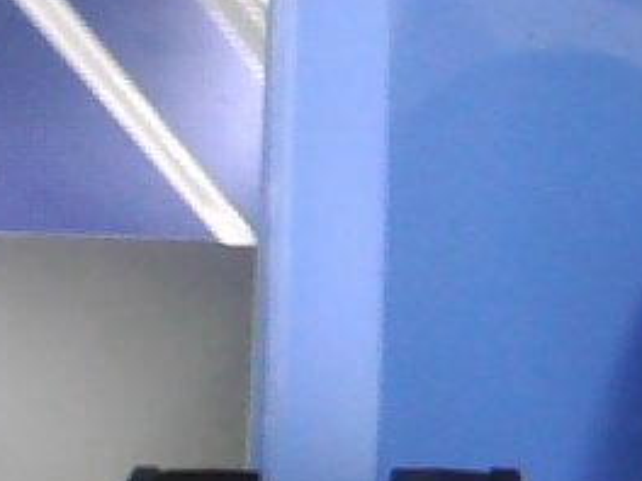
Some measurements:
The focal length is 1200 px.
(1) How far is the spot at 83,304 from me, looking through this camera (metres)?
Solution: Roughly 1.22 metres from the viewpoint.
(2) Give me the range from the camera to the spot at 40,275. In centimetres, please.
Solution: I'd estimate 119 centimetres.
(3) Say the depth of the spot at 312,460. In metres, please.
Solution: Maybe 0.11 metres.
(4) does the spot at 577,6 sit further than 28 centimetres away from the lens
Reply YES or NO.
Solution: NO
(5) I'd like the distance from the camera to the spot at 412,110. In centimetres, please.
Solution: Estimated at 18 centimetres.
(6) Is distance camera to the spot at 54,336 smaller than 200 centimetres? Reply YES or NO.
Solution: YES
